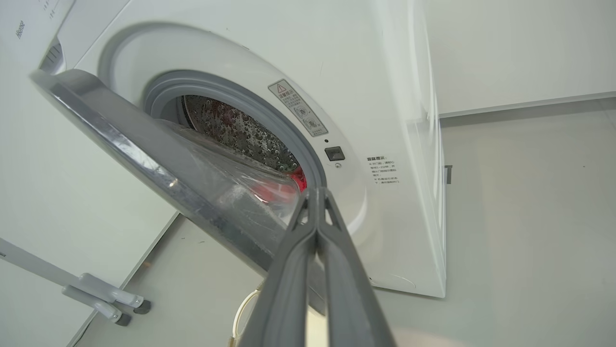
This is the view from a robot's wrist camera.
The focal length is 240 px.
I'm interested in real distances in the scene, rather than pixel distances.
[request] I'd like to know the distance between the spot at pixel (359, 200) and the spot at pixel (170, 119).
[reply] 11.2 in
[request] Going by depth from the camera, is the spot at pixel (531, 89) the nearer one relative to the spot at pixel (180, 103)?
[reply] No
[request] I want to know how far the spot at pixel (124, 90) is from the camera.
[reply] 11.5 in
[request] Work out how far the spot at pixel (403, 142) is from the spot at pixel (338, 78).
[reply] 2.7 in
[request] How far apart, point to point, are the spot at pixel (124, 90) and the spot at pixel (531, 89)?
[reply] 31.3 in
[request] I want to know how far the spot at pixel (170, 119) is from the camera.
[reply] 13.3 in
